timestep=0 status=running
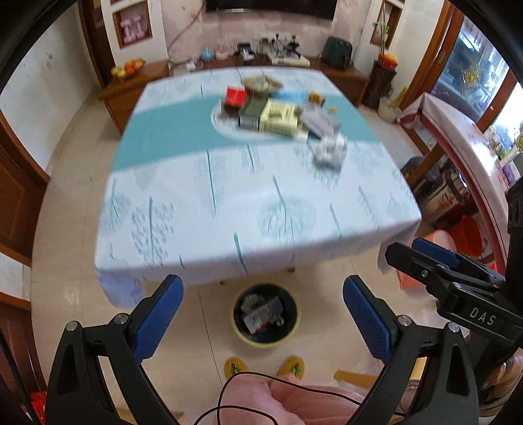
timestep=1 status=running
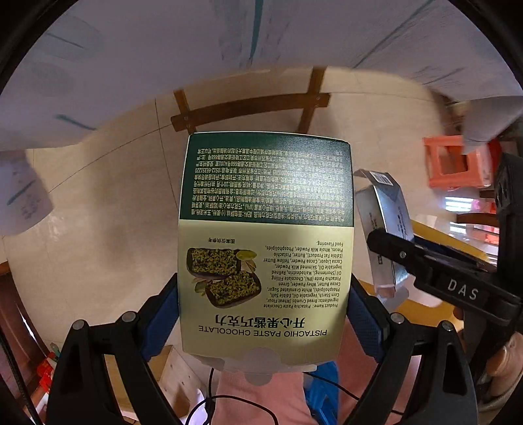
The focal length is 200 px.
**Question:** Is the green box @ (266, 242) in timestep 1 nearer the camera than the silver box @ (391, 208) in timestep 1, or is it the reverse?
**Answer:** The green box

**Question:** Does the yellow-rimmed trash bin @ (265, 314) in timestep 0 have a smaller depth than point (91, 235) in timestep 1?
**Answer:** Nope

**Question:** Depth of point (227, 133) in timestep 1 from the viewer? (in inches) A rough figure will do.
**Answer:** About 4 in

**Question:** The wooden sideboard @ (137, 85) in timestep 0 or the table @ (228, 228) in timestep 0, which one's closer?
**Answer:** The table

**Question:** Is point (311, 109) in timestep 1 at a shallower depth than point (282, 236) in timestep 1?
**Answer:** Nope

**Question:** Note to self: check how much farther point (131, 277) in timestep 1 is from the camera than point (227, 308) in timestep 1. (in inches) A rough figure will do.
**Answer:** About 20 in

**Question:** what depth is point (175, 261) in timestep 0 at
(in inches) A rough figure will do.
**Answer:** About 11 in

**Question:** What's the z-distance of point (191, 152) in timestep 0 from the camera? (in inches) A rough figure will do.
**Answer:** About 14 in

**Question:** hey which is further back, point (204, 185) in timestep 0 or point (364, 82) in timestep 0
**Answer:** Point (364, 82) in timestep 0

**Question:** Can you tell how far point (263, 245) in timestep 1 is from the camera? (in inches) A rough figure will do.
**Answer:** About 4 in

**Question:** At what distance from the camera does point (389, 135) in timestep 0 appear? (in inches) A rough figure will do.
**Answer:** About 60 in

